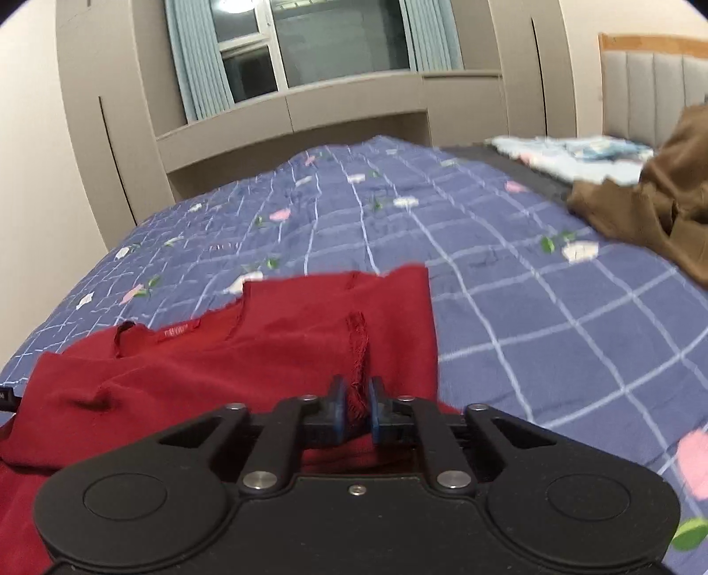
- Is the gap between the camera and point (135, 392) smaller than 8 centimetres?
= Nope
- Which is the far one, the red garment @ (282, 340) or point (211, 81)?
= point (211, 81)
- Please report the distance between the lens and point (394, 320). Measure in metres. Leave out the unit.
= 0.211
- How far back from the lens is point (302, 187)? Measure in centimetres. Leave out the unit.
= 73.3
